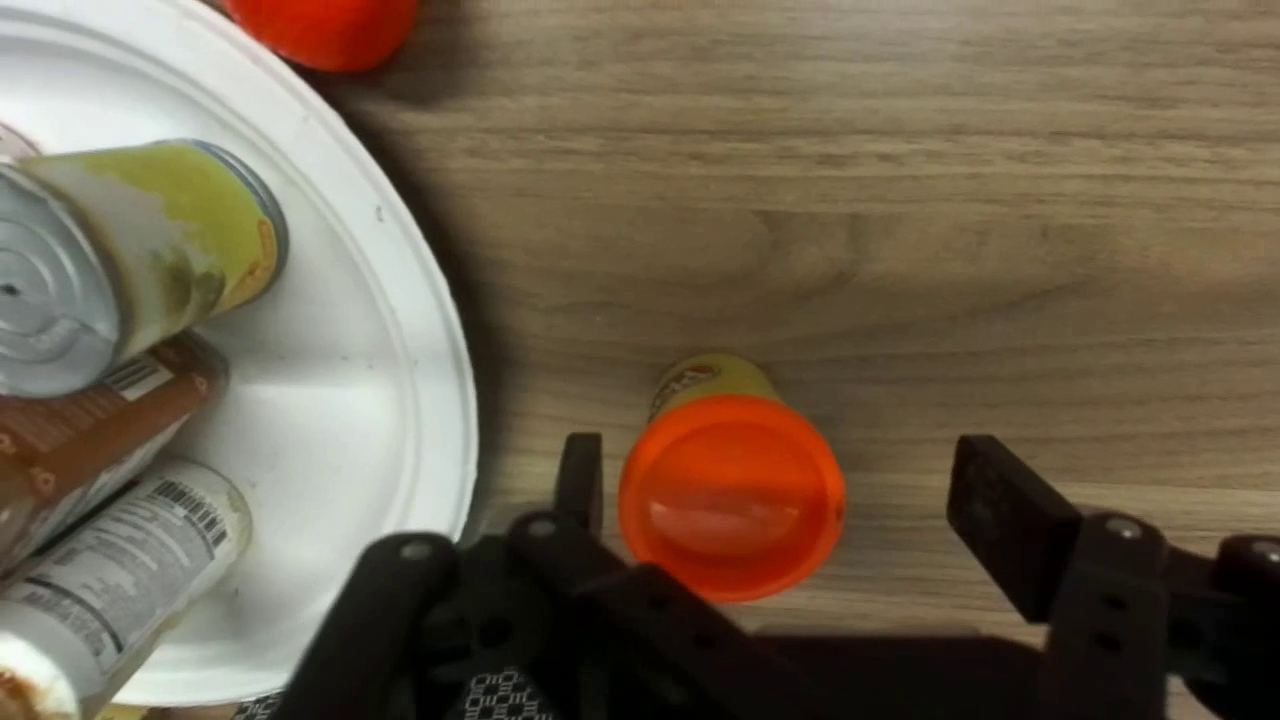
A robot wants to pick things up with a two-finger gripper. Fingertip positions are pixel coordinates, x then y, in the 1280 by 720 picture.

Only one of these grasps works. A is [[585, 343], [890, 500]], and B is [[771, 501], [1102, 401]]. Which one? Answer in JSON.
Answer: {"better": "A", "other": "finger_hits_object"}

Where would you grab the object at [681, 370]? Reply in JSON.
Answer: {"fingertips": [[578, 475], [866, 421]]}

